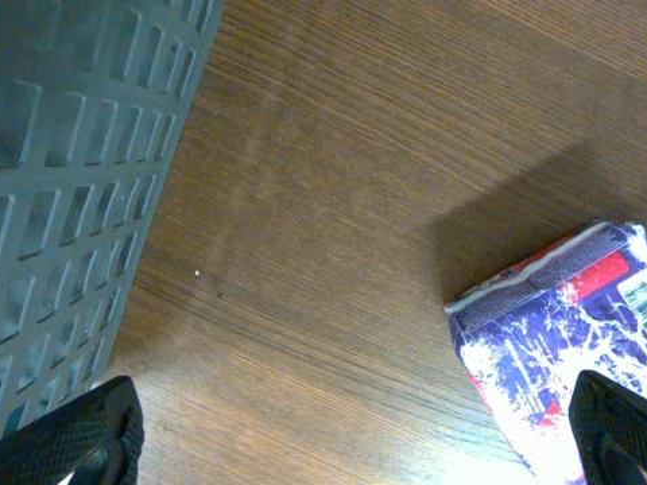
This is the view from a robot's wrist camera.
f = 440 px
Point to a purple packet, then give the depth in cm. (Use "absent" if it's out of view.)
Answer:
(600, 352), 20.7 cm
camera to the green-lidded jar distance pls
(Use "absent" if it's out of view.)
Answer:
absent
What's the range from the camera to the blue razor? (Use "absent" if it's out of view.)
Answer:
absent
